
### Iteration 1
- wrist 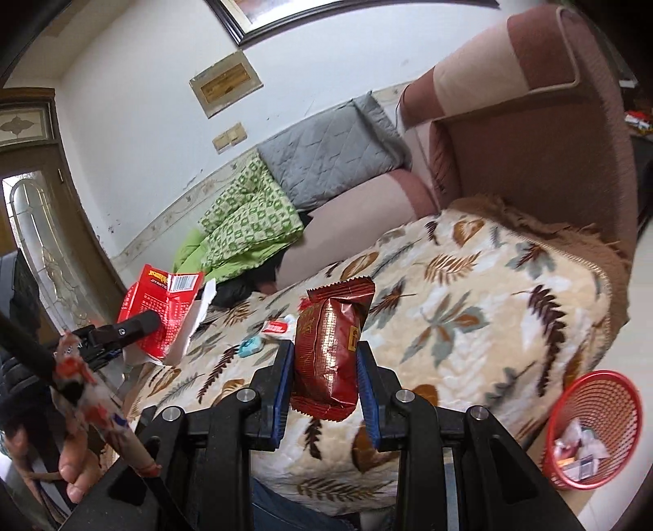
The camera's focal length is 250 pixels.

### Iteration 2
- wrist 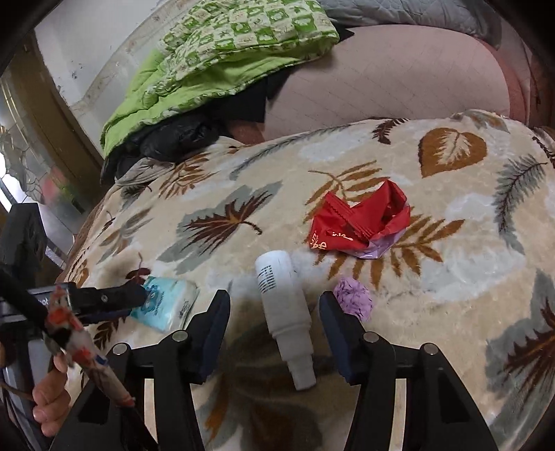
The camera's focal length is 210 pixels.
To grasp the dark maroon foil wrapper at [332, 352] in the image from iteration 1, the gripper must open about 0.029 m.
